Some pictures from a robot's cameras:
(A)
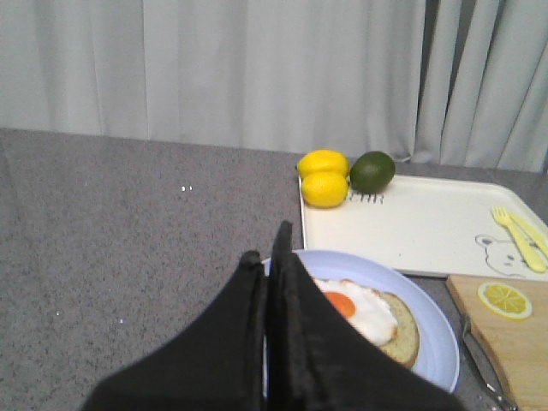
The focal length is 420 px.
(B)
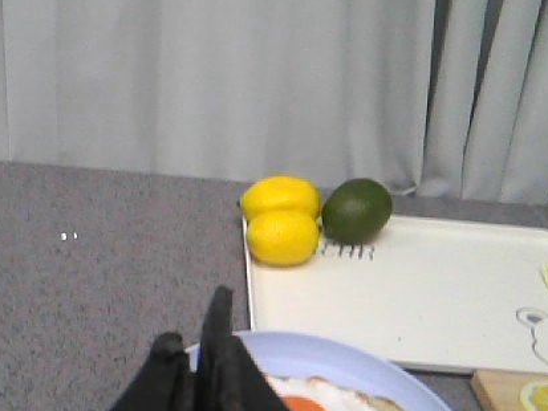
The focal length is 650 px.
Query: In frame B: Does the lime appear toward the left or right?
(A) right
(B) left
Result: A
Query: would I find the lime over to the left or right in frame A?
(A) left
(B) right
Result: B
